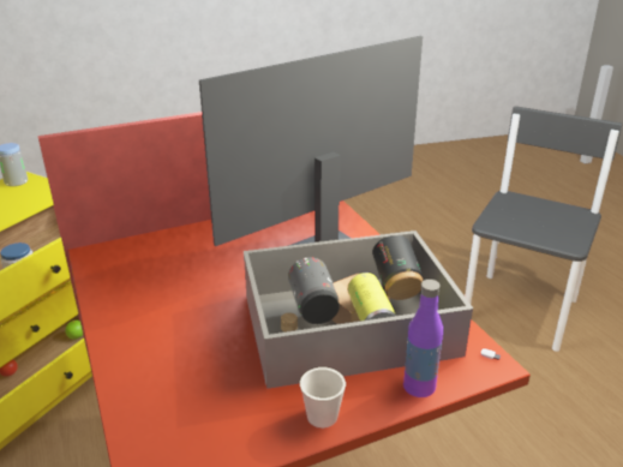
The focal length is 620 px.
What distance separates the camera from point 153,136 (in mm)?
1549

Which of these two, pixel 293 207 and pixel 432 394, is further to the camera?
pixel 293 207

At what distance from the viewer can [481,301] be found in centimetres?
283.8

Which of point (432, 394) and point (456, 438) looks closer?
point (432, 394)

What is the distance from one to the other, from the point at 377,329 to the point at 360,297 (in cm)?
8.8

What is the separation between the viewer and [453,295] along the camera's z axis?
1.249 meters

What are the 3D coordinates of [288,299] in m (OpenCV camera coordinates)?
(-0.051, 0.149, 1.406)

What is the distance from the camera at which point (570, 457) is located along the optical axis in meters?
2.098

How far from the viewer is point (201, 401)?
114.3cm

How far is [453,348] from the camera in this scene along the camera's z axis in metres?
1.227

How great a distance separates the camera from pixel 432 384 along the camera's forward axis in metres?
1.144

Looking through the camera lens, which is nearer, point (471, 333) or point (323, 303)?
point (323, 303)

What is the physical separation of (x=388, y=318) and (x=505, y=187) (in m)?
1.787

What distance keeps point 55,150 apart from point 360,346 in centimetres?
86.4

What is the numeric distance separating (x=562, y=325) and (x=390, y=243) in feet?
4.777

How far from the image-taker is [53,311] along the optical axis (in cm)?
215.4

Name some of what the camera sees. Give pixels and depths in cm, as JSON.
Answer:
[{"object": "monitor", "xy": [307, 137], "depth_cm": 137.0}, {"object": "bottle", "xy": [424, 343], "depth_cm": 108.9}, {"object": "jar", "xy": [397, 267], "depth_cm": 129.4}]

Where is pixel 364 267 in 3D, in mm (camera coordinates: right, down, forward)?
(123, 78, 1446)
